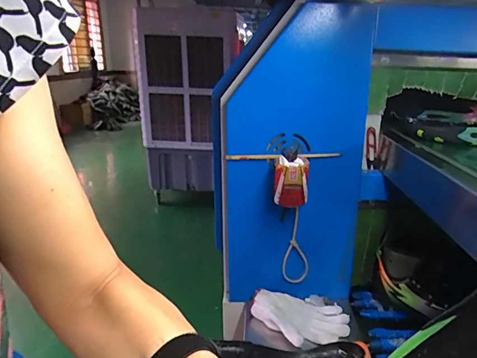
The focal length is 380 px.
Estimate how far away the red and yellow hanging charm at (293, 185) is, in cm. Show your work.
Opposite edges: (298, 155), (295, 207)
Physical size ≈ 10.2 cm
Size in the image = √((298 - 295)² + (207 - 155)²) = 52 px
Depth = focal length × physical size / size in the image = 380 × 10.2 / 52 = 74.5 cm
